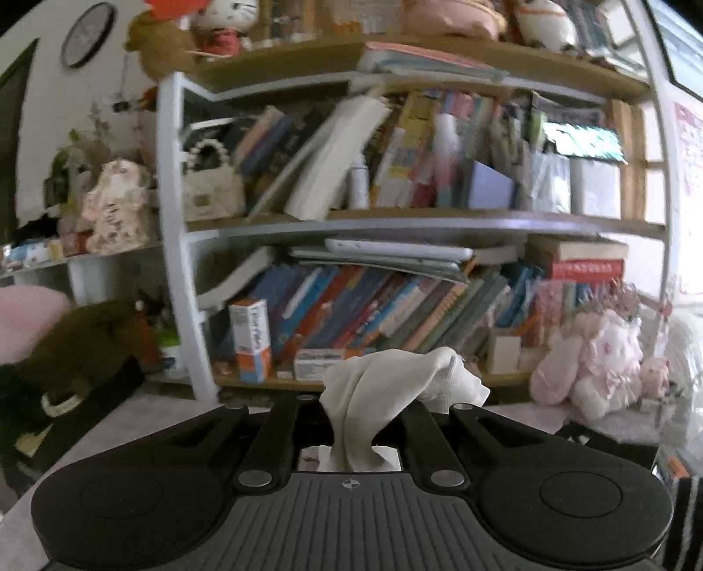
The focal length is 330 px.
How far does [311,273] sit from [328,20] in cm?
48.7

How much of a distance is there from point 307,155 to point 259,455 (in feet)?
1.523

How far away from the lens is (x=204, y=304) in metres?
0.559

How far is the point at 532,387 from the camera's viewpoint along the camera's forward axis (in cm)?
48.2

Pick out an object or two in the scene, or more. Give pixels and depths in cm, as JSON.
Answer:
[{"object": "white garment", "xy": [396, 387], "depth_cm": 10.0}, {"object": "bookshelf", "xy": [396, 224], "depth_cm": 47.3}]

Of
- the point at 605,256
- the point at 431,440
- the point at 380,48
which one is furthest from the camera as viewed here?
the point at 605,256

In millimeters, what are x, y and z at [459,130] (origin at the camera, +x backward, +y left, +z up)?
(-445, -167, 266)

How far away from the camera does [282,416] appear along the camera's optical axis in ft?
0.286

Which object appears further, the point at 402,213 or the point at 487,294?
the point at 487,294

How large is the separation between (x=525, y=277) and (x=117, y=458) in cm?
60.0

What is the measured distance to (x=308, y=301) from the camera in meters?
0.587

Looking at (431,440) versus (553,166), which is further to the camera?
(553,166)

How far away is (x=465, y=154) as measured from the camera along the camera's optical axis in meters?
0.447

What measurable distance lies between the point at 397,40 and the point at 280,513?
1.804ft

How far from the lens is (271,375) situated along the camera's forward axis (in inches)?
22.90

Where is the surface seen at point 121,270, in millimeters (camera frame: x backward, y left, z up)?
(-748, 644, 85)

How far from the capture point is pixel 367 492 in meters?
0.056

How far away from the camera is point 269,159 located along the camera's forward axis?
1.631ft
